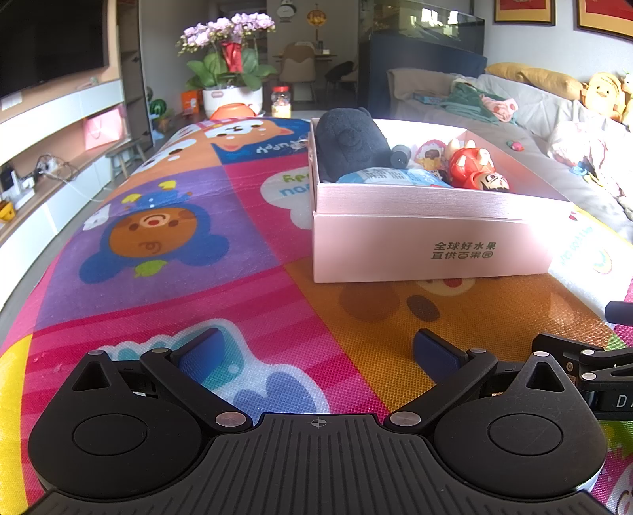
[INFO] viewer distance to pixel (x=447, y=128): 29.5 cm
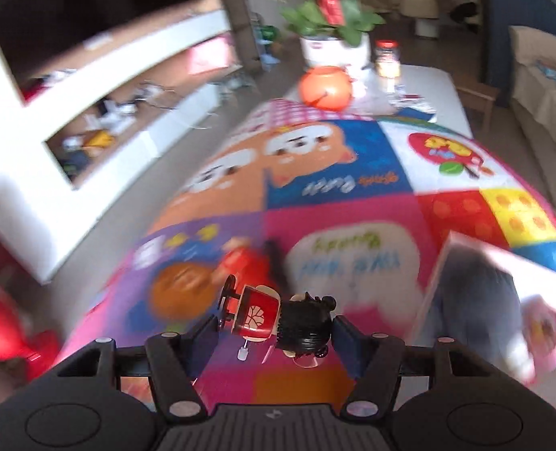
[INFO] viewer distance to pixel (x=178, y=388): 5.9 cm
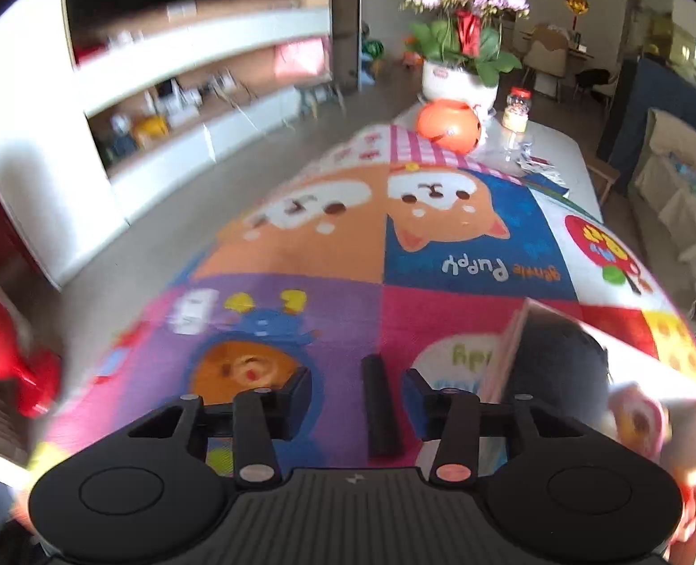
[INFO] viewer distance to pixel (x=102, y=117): 108.3 cm
